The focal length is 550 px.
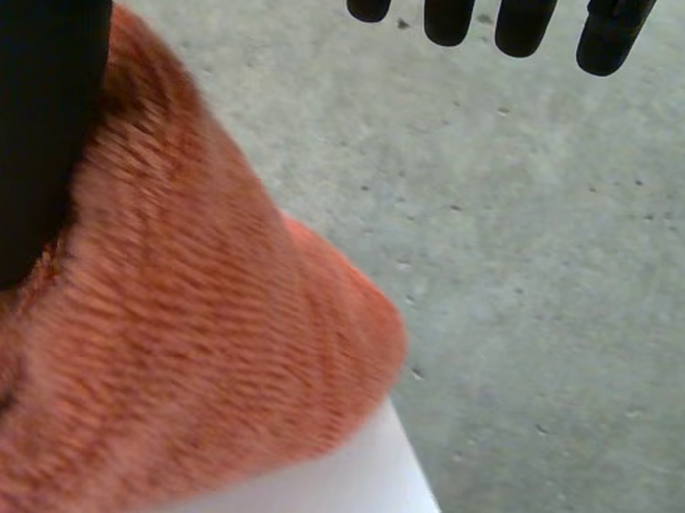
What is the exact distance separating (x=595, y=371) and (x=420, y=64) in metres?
0.379

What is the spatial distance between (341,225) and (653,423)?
442 millimetres

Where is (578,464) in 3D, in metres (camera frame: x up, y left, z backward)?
(-0.240, -0.272, -0.635)

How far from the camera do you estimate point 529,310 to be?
1.846ft

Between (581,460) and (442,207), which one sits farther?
(581,460)

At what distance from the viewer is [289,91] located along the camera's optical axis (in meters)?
0.463

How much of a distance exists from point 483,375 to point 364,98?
0.310 meters

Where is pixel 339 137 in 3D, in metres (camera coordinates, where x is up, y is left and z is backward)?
(0.105, 0.002, -0.482)

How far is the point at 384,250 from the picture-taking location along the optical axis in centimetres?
51.9

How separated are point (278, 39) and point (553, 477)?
1.827 feet

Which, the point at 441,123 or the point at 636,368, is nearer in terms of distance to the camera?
the point at 441,123

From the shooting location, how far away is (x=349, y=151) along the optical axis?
48.6cm

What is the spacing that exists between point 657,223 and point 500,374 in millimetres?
223

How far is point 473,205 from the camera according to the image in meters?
0.519

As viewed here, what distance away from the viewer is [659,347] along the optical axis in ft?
1.976

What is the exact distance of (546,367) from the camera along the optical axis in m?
0.587

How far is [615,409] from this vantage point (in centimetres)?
61.9

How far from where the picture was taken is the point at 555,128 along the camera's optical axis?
50.9cm

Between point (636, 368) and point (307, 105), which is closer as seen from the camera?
point (307, 105)

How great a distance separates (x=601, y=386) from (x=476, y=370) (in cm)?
15.3

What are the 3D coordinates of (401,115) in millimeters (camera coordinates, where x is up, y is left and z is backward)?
(126, -52, -484)
